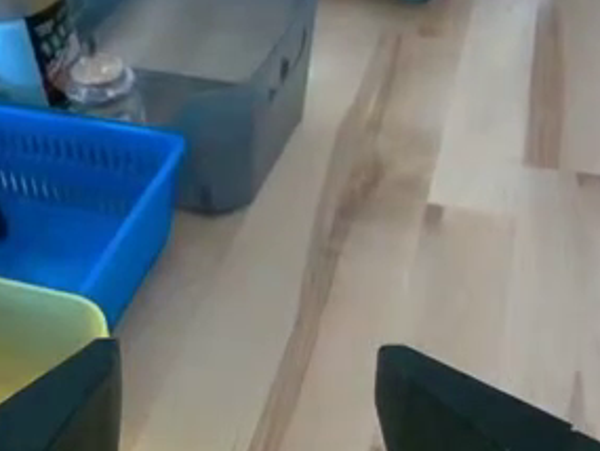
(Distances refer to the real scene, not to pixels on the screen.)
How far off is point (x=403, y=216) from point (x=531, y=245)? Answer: That's roughly 6.2cm.
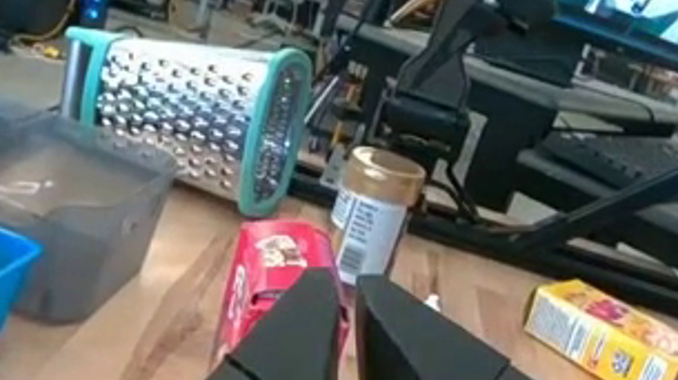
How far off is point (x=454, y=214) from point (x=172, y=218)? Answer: That's roughly 35.7cm.
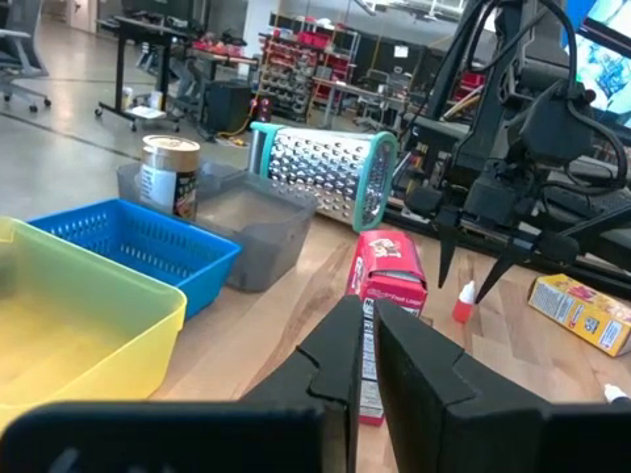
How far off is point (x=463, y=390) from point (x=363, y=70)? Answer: That's roughly 401.8cm.
